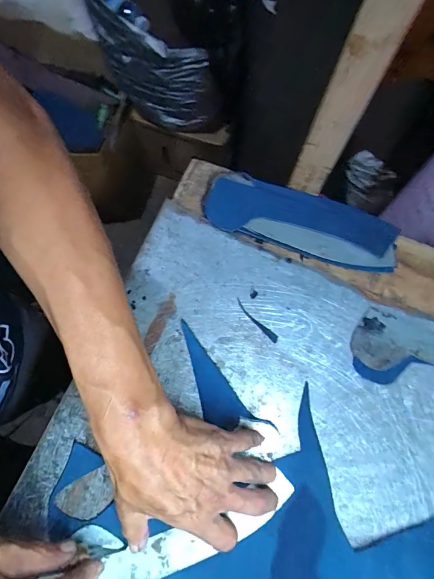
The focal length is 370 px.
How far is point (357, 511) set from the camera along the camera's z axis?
1.156ft

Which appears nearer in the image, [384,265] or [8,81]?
[8,81]

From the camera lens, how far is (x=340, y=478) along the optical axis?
0.360 m

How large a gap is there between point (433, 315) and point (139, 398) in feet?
1.121

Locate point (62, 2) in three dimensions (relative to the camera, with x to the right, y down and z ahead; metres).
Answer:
(-0.507, -0.943, 1.206)

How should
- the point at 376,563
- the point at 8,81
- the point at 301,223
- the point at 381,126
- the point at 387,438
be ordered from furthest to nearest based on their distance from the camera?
the point at 381,126, the point at 301,223, the point at 387,438, the point at 376,563, the point at 8,81

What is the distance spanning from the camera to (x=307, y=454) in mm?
365

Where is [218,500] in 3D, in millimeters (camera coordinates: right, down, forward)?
(1, 163, 283)

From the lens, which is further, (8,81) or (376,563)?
(376,563)

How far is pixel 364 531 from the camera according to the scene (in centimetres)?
34.6

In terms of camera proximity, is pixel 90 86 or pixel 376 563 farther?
pixel 90 86

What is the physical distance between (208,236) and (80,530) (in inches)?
12.14

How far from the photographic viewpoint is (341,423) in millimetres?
374

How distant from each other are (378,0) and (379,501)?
421 millimetres

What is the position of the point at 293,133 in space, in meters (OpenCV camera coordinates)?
(0.215, -0.440, 1.034)

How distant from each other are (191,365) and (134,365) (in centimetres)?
12.9

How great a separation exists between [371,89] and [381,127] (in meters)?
0.913

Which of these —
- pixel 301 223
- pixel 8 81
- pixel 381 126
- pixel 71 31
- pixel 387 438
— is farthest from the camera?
pixel 71 31

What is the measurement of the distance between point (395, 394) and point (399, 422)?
0.028 m

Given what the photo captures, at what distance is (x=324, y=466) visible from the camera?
1.192 feet

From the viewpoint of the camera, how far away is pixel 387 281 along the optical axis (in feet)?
1.398

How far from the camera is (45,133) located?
258mm

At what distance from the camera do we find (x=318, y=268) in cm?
42.2
